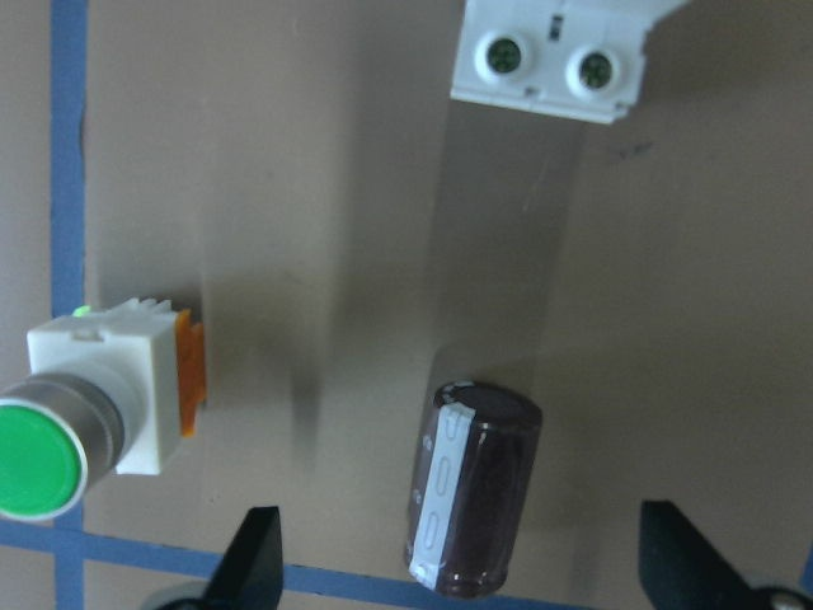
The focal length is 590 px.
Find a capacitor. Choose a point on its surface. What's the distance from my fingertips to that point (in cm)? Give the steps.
Where the fingertips would meet: at (455, 518), depth ≈ 16.0 cm
Capacitor: at (478, 439), depth ≈ 15.2 cm
Ahead = object depth - fingertip depth = 15.2 - 16.0 = -0.8 cm
Right of the fingertips ≈ 0.5 cm
Down from the fingertips ≈ -2.4 cm
Straight-line distance = √(ahead² + right² + down²) = √((-0.8)² + 0.5² + (-2.4)²) = 2.6 cm
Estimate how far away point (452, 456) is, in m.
0.15
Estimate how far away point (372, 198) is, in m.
0.16
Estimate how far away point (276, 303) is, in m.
0.17
